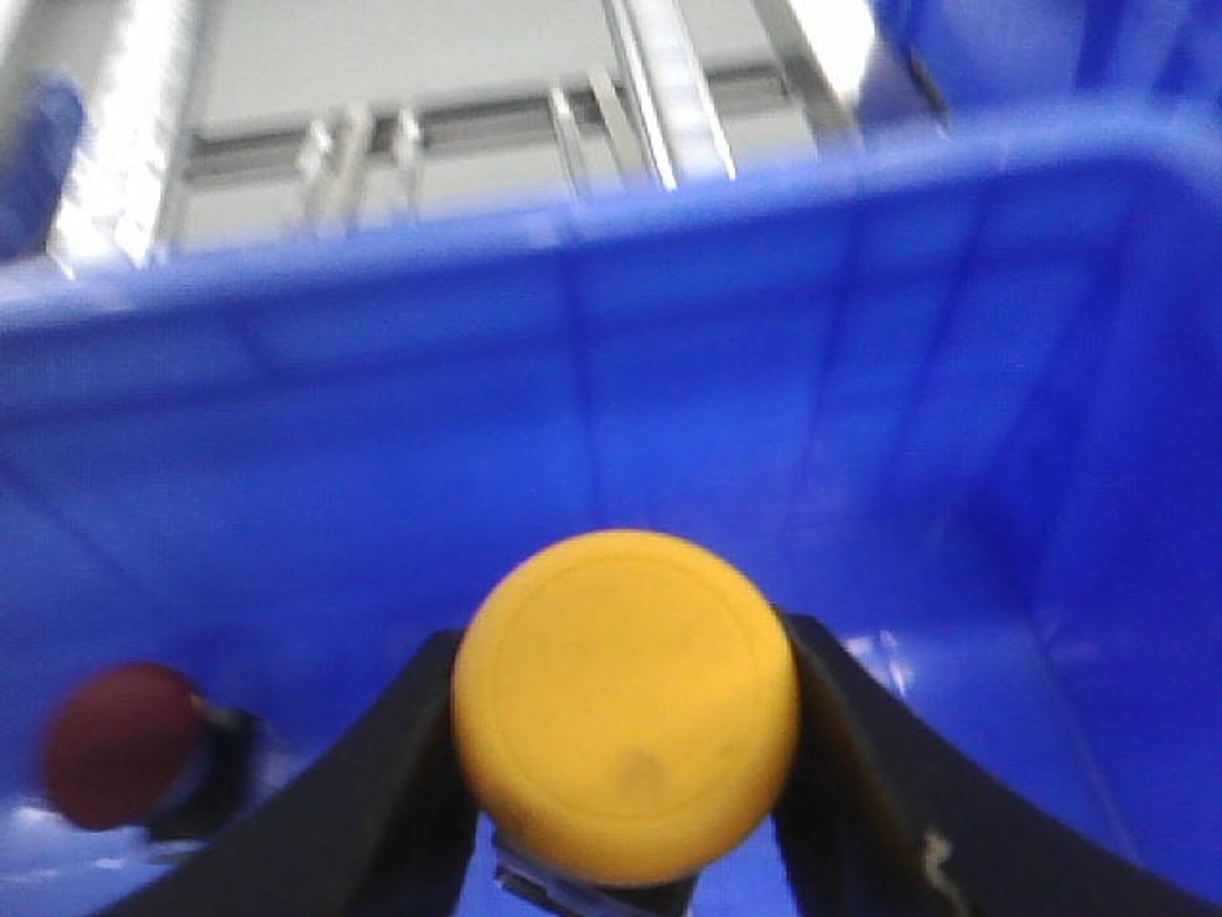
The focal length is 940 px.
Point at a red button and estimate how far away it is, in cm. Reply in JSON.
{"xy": [115, 747], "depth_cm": 22.6}
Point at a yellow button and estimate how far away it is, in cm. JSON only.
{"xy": [629, 669], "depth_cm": 10.4}
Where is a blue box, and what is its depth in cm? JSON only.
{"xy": [575, 365], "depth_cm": 23.2}
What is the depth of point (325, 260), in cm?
19.9
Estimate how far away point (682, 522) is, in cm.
30.4
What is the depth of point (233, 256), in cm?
20.0
